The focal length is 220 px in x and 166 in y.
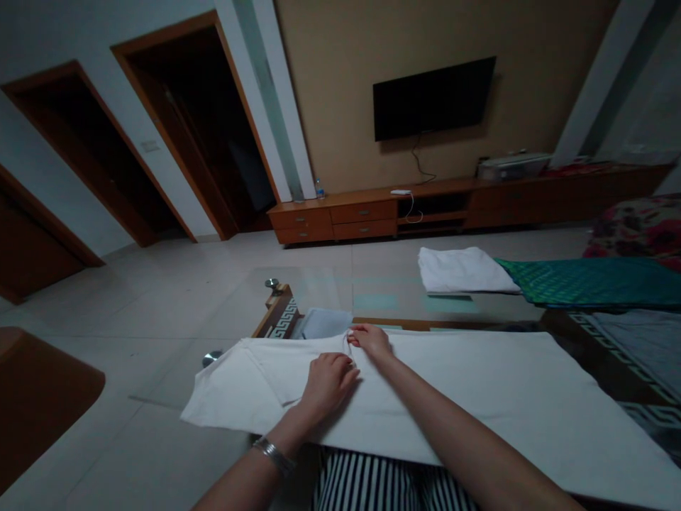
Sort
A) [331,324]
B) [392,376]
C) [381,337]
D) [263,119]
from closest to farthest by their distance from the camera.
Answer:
[392,376], [381,337], [331,324], [263,119]

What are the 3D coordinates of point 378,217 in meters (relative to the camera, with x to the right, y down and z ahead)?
(0.276, -0.384, 1.757)

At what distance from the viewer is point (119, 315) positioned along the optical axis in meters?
1.450

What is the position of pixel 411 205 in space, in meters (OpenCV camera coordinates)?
(0.509, -0.486, 1.733)

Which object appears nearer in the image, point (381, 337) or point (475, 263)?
point (381, 337)

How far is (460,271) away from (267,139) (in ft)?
6.450

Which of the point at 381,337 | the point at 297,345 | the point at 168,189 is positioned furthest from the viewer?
the point at 168,189

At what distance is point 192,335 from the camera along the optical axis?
3.851ft

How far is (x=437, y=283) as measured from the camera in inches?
25.28

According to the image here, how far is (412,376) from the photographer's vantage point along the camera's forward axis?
340mm

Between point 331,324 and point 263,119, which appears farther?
point 263,119

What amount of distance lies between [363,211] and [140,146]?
2237 millimetres

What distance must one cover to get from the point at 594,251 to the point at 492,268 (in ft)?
2.751

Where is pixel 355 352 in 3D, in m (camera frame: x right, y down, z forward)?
(0.031, 0.276, 0.471)

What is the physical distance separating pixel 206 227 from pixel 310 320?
7.487 ft

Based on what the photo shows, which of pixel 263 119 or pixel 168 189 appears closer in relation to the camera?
pixel 263 119

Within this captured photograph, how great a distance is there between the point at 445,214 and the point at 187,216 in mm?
2712

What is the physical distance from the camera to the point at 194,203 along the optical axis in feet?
7.666

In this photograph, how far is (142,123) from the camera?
1.724 m

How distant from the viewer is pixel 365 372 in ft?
1.418

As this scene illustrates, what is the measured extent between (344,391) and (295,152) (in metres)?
2.078

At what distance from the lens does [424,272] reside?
0.693 metres

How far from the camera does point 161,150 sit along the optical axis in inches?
75.13
